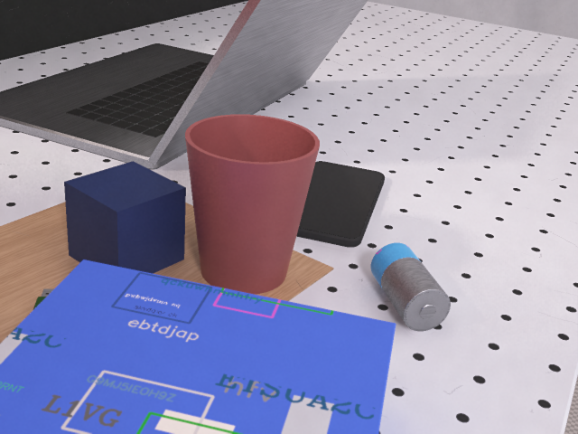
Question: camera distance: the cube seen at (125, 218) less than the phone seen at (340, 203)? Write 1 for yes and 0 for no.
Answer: 1

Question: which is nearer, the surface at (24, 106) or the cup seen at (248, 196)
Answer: cup seen at (248, 196)

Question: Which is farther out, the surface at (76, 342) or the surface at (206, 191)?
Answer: surface at (206, 191)

